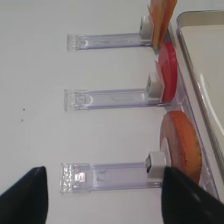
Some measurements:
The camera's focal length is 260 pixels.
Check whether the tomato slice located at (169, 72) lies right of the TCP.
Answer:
Yes
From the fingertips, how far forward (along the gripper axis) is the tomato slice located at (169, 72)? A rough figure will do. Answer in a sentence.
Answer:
The remaining forward travel before the fingers are even with the tomato slice located at (169, 72) is 239 mm.
